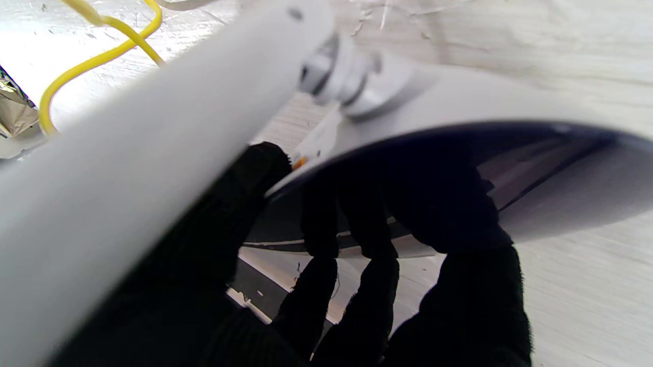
**Question:** What distance separates the point at [611, 98] from the camera?
a) 1.8 inches
b) 3.7 inches
c) 7.6 inches
d) 15.7 inches
**Answer:** b)

**Question:** Tell me which of the point at [6, 61] and the point at [26, 19] is more distant from the lens.
a) the point at [26, 19]
b) the point at [6, 61]
**Answer:** b)

**Question:** Please report the distance between the lens and the point at [413, 25].
a) 1.2 inches
b) 2.3 inches
c) 4.5 inches
**Answer:** c)

**Question:** Assess if the point at [91, 97] is at a larger distance from the camera than the point at [592, 267].
a) Yes
b) No
**Answer:** a)

**Question:** Distance between the point at [579, 348] and the point at [611, 98] please
a) 10.5 inches
b) 7.0 inches
**Answer:** b)

